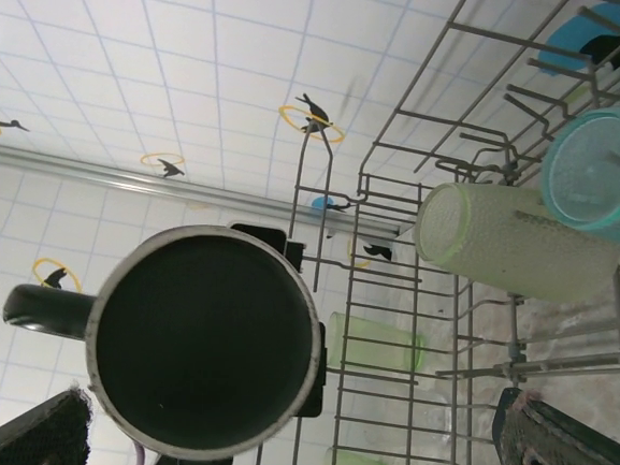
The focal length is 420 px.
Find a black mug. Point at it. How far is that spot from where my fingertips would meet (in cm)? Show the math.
Where the fingertips would meet: at (289, 411), depth ≈ 9.5 cm
Black mug: at (201, 338), depth ≈ 14.8 cm
Ahead = object depth - fingertip depth = 14.8 - 9.5 = 5.3 cm
Right of the fingertips ≈ -3.0 cm
Down from the fingertips ≈ -0.6 cm
Straight-line distance = sqrt(ahead^2 + right^2 + down^2) = sqrt(5.3^2 + (-3.0)^2 + (-0.6)^2) = 6.1 cm
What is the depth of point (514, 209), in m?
0.265
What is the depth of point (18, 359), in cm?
80.9
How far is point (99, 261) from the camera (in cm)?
86.1
